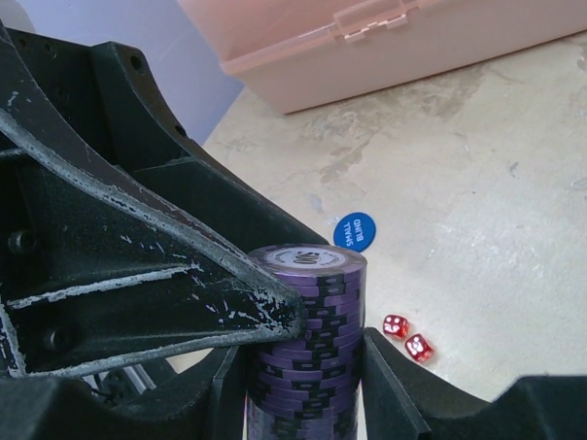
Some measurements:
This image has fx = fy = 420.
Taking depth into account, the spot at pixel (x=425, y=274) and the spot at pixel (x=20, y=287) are 13.2 inches apart.
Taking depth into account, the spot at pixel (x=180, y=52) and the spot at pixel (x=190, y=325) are 24.7 inches apart.
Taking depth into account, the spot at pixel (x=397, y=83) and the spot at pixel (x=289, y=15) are 6.0 inches apart.
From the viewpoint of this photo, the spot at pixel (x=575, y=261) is 12.6 inches away.
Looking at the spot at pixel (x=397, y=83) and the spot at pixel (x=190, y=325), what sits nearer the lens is the spot at pixel (x=190, y=325).
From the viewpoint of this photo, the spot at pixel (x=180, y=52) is 26.0 inches away.
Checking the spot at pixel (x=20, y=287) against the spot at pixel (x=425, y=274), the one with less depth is the spot at pixel (x=20, y=287).
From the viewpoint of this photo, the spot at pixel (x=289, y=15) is 17.8 inches away.
